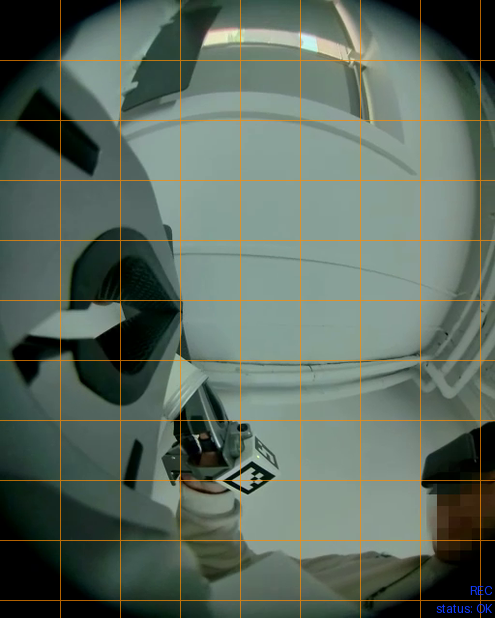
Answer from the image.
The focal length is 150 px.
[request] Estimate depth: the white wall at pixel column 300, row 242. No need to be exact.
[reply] 440 millimeters
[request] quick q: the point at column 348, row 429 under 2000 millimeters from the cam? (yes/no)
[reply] Yes
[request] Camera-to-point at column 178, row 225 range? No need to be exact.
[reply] 403 millimeters
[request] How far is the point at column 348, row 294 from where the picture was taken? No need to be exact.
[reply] 537 millimeters
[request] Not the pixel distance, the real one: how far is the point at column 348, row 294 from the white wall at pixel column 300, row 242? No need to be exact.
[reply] 307 millimeters
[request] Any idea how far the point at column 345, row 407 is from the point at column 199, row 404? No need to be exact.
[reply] 1270 millimeters
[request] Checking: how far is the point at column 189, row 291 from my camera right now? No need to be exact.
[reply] 522 millimeters
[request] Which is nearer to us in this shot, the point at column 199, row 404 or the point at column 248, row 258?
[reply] The point at column 199, row 404
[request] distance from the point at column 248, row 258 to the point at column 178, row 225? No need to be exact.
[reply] 255 millimeters
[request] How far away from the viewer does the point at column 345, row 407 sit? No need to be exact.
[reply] 893 millimeters
